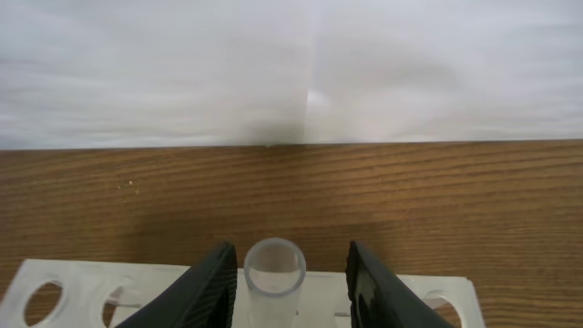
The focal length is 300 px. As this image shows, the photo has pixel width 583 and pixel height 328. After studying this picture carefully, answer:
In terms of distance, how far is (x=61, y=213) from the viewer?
0.233m

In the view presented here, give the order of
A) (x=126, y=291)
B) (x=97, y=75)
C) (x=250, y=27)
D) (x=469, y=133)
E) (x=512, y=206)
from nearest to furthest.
(x=126, y=291), (x=250, y=27), (x=97, y=75), (x=512, y=206), (x=469, y=133)

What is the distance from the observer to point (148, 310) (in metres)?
0.065

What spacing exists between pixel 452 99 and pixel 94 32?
0.831 ft

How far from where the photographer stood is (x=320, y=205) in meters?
0.235

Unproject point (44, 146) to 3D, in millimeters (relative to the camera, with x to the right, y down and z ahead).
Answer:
(-225, -19, 267)

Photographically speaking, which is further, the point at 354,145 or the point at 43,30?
the point at 354,145

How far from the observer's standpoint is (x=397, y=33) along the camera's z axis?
0.185m

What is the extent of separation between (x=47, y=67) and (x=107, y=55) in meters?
0.047

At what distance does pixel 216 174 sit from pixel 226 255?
0.166 metres

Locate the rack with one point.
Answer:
(55, 292)

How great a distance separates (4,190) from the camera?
245 millimetres

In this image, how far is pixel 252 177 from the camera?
250mm

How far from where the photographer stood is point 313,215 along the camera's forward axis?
22.9 cm

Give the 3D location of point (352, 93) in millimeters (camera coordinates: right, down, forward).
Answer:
(45, -55, 223)

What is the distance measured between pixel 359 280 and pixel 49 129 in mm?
290

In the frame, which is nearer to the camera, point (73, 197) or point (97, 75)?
point (97, 75)

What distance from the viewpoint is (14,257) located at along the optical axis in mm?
213
